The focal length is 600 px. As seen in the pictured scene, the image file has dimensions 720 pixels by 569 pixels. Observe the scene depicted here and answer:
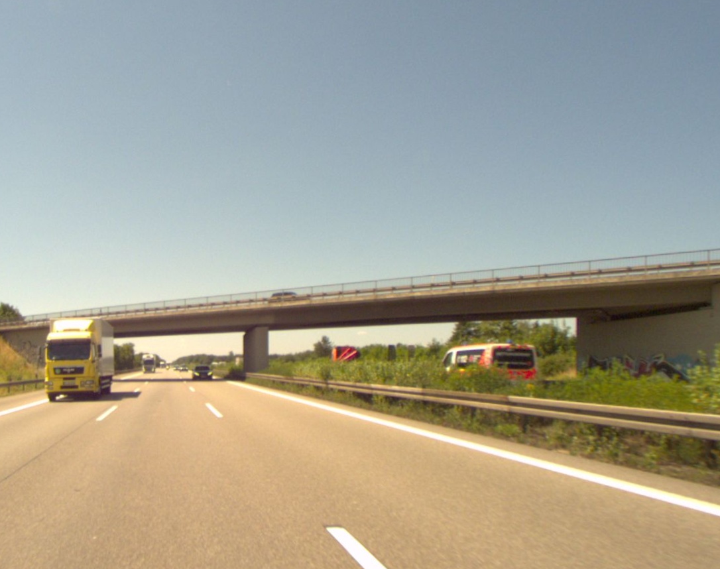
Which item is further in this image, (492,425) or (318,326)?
(318,326)

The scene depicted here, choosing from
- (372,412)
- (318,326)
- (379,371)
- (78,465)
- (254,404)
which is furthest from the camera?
(318,326)

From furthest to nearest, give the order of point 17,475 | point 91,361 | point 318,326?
point 318,326, point 91,361, point 17,475

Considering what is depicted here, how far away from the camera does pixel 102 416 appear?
1761 centimetres

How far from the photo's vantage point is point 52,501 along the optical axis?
6.38 meters

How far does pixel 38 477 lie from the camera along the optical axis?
772cm

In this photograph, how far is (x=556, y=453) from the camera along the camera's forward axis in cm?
1097

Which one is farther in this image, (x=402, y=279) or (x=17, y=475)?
(x=402, y=279)

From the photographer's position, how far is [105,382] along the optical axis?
2979cm

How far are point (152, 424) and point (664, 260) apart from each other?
31.8 metres

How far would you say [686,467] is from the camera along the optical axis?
9411 millimetres

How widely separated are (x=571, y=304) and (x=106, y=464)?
3694 cm

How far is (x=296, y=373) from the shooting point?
3122 cm

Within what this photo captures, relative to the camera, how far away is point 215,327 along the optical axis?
53714 mm

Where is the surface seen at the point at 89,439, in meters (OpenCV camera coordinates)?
(-5.86, 3.32, 12.03)

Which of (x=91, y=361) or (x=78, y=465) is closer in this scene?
(x=78, y=465)

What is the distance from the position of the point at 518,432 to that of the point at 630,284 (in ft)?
94.1

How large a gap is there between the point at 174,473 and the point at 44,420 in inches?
400

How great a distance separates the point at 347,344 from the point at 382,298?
25.6 meters

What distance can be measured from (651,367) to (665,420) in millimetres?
34828

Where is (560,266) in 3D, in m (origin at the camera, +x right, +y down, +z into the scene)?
(10.70, -0.73, 41.12)

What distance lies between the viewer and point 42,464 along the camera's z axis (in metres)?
8.80

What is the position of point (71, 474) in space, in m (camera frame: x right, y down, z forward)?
(-4.28, 2.82, 8.11)
